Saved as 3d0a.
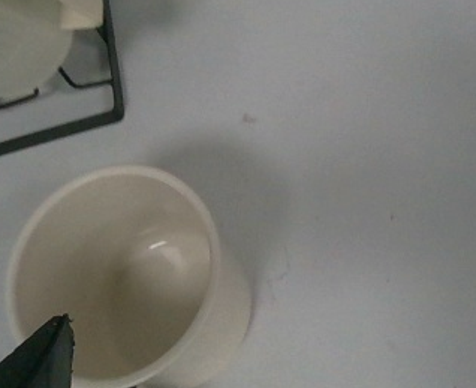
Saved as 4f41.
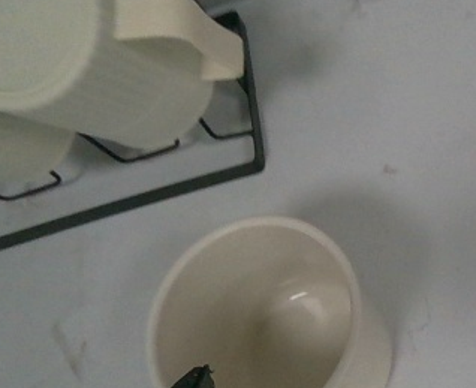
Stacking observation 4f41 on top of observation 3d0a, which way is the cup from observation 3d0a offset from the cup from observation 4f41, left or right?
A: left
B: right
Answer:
A
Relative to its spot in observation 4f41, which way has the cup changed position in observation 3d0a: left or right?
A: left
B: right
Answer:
A
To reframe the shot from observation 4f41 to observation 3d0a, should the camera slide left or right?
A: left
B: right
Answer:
B
